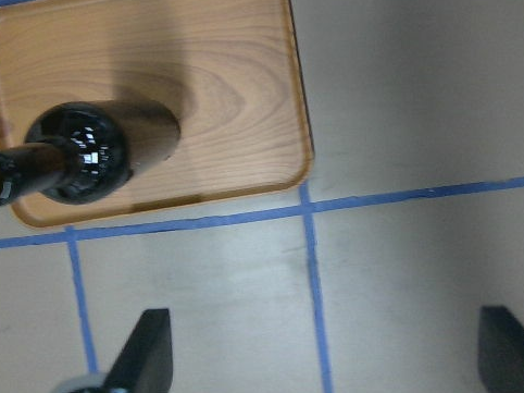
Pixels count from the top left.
Are my finger tips less than 22 centimeters off from the wooden tray at (198, 40)?
Answer: no
According to the camera on the gripper, do we move up or down to point at the bottle at (82, 149)?
Answer: up
Test item: indicate whether the bottle at (82, 149) is located left or right of the gripper.
Answer: left
The bottle at (82, 149): how far in front of the fingers, along the direction the hand points in centimetres? Roughly is fine.
Answer: 16 centimeters
